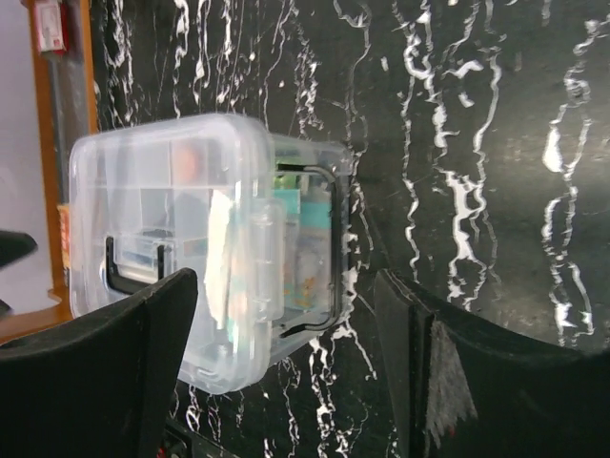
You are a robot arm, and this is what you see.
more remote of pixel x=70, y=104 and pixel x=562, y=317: pixel x=70, y=104
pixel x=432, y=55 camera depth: 26.2 centimeters
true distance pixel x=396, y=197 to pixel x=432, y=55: 10.2 centimeters
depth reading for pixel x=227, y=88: 38.6 centimeters
